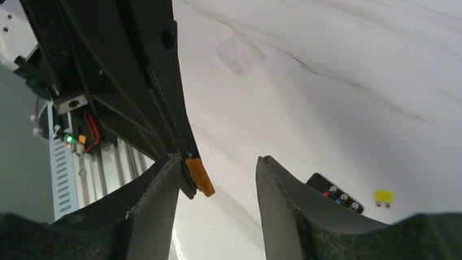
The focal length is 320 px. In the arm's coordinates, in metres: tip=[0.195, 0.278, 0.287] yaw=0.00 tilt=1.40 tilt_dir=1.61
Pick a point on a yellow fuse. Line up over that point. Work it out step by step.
Yellow fuse: pixel (382, 197)
Going straight down, the gripper lands at: (270, 248)
Error right in the image ~ 0.136 m
Error up in the image ~ 0.052 m
Image right, in the arm's axes = (cos(yaw), sin(yaw)) = (cos(0.00), sin(0.00)) = (1.000, 0.000)
Image up, in the arm's axes = (-sin(yaw), cos(yaw)) = (0.000, 1.000)
Move = error right * image right + error up * image up = 0.136 * (1.000, 0.000) + 0.052 * (0.000, 1.000) = (0.136, 0.052) m
New position = tip + move = (0.195, 0.278) + (0.136, 0.052) = (0.331, 0.330) m
Distance to move = sqrt(0.136**2 + 0.052**2) = 0.146 m
Already lined up (within 0.02 m)? 0.146 >= 0.02, so no
